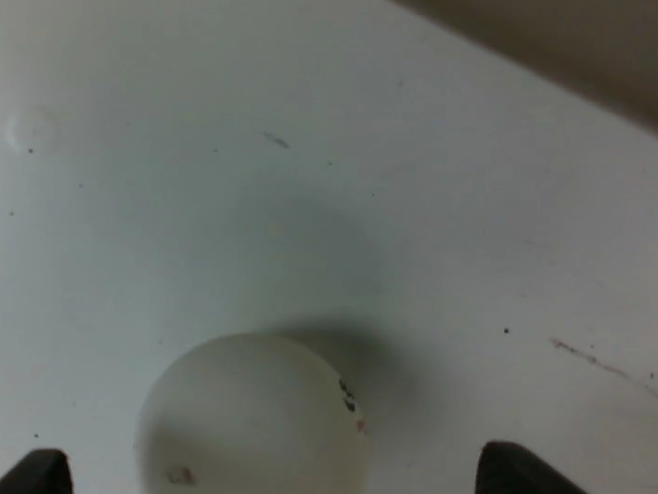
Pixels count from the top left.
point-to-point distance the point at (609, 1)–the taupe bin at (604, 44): 0.008 meters
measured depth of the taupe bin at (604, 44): 0.165 meters
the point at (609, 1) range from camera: 0.164 meters
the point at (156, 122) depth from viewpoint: 0.160 meters
